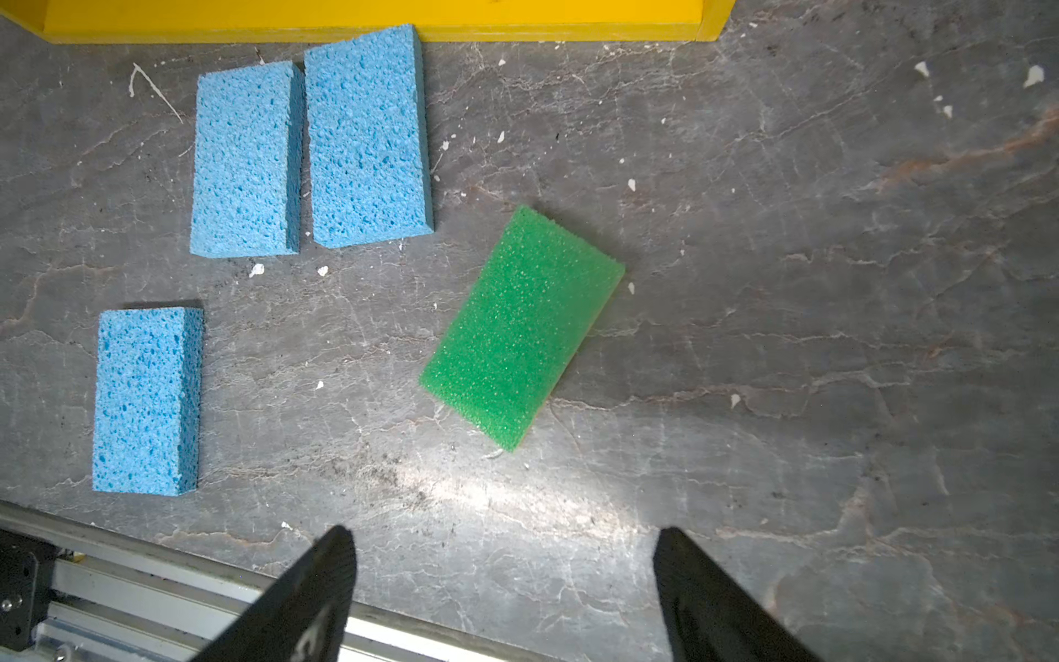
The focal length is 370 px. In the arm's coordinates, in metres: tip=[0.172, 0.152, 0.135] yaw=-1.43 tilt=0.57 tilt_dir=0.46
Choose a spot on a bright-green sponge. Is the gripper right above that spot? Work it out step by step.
Bright-green sponge: at (522, 327)
Where the gripper would land: (545, 436)
Gap right in the image ≈ -0.011 m
Gap up in the image ≈ 0.060 m
Image right, in the arm's axes = (cos(yaw), sin(yaw)) = (cos(-1.43), sin(-1.43)) = (0.140, -0.990)
Image up, in the arm's axes = (-sin(yaw), cos(yaw)) = (0.990, 0.140)
Move = gap right * image right + gap up * image up = -0.011 * (0.140, -0.990) + 0.060 * (0.990, 0.140) = (0.058, 0.019) m
Goal = tip + move = (0.172, 0.152) + (0.058, 0.019) = (0.230, 0.171) m
Length of the move = sqrt(0.058^2 + 0.019^2) = 0.061 m
Lined up (within 0.02 m)? 0.061 >= 0.02, so no
